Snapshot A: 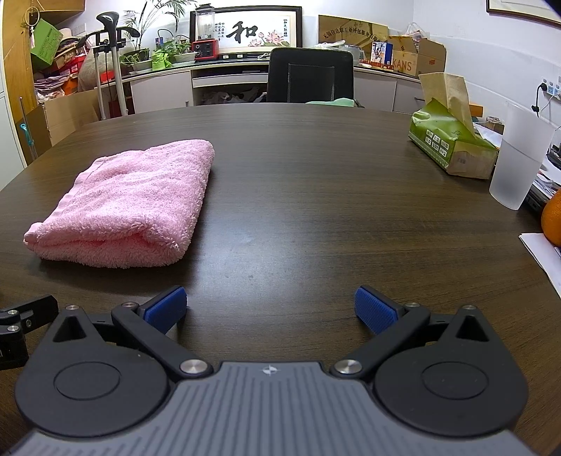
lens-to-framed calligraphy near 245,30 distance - 1.553 m
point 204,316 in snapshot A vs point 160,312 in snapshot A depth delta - 0.047 m
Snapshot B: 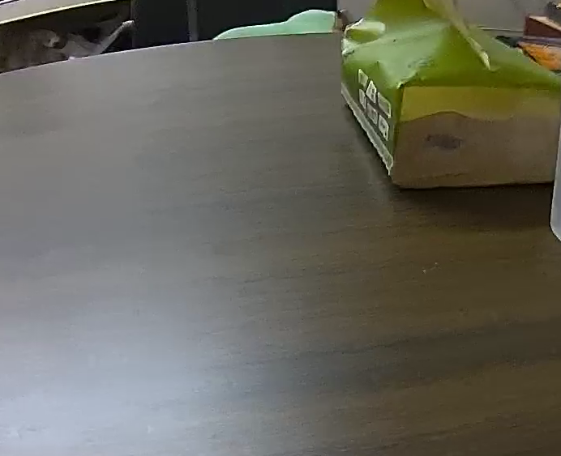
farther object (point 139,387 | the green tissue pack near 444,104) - The green tissue pack near 444,104
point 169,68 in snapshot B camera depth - 0.505 m
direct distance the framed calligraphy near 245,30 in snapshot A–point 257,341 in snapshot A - 2.145 m
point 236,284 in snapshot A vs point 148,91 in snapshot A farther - Point 148,91 in snapshot A
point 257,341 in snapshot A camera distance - 0.135 m
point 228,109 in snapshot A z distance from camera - 0.526 m
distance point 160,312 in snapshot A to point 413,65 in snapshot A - 1.981 m
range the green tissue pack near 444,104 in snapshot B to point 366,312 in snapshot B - 0.118 m
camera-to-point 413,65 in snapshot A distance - 1.332 m
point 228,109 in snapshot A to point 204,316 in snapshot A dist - 0.499 m
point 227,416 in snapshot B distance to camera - 0.174 m
